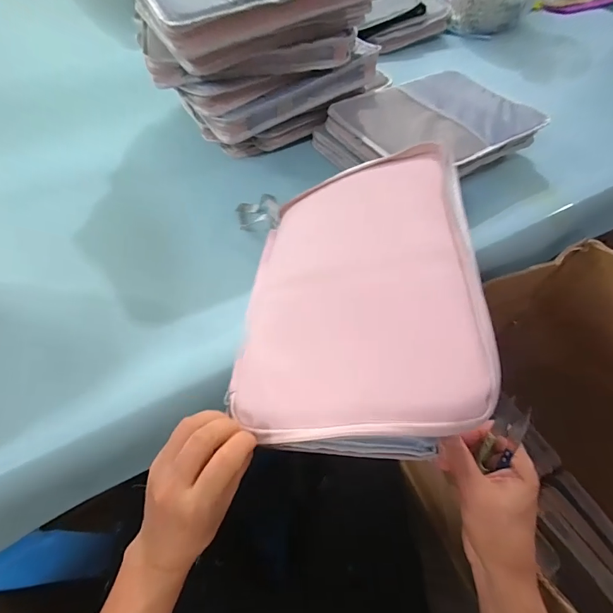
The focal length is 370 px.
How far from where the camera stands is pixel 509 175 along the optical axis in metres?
0.590

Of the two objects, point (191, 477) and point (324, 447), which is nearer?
point (191, 477)

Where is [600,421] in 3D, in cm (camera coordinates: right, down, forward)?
(61.0, 23.9, 75.9)

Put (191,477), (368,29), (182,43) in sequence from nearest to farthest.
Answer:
(191,477) → (182,43) → (368,29)

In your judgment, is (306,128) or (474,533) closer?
(474,533)

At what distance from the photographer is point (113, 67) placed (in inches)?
41.26

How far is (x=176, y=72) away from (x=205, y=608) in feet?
2.245

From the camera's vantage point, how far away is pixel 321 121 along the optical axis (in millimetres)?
582

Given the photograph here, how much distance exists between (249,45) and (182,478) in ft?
1.682

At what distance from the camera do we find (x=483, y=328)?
10.92 inches

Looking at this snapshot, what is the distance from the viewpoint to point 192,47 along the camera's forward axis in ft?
1.373

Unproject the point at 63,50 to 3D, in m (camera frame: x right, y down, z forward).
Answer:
(-0.658, -0.694, 0.990)

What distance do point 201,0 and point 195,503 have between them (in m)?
0.493

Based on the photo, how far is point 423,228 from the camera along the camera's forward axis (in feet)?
1.088

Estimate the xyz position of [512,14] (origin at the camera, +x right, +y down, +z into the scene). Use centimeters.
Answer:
(46.4, -65.6, 82.3)

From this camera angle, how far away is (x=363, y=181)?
1.278 ft

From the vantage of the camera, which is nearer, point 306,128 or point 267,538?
point 267,538

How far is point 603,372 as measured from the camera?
28.49 inches

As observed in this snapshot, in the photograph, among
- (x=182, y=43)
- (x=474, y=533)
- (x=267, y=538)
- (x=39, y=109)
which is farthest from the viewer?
(x=39, y=109)

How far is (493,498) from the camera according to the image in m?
0.290

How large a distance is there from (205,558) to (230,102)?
61.2 cm

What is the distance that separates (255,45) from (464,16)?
622mm

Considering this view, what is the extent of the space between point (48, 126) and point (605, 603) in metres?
1.744
